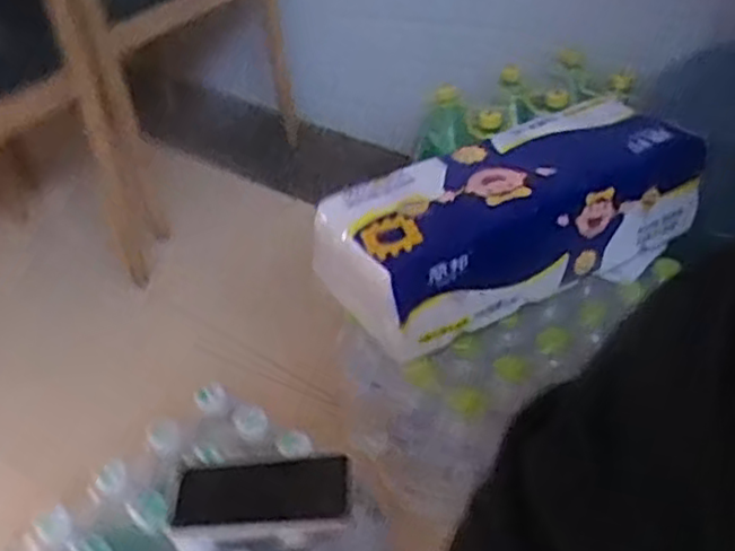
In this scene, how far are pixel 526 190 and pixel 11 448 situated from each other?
2.815 ft

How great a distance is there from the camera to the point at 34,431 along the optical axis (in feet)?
4.078

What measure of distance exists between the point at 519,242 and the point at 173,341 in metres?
0.702

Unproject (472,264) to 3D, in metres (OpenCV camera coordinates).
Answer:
(0.107, -0.011, 0.821)

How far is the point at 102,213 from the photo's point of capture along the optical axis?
4.475ft

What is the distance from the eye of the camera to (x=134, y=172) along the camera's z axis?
1341mm

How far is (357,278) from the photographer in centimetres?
84.3

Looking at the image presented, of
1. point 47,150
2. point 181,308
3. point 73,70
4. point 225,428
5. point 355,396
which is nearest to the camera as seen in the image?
point 225,428

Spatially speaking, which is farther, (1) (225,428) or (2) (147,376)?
(2) (147,376)

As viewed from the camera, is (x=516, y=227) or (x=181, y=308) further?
(x=181, y=308)

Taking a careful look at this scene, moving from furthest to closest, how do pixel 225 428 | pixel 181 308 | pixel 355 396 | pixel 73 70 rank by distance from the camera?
1. pixel 181 308
2. pixel 73 70
3. pixel 355 396
4. pixel 225 428

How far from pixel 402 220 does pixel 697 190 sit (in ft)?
1.155

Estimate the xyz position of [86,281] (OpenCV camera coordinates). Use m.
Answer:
(-0.477, 0.011, 1.370)

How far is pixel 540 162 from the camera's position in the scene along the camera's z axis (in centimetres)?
90.3

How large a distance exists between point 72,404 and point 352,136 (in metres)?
0.772

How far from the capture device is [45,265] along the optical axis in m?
1.351

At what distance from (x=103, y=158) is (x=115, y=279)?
0.673 ft

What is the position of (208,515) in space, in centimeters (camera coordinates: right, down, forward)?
(-14.4, 21.7, 72.9)

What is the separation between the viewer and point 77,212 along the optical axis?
135.4cm

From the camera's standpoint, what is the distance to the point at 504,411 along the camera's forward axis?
829 millimetres

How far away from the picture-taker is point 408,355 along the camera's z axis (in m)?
0.832

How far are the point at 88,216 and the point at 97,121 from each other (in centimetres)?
17.1
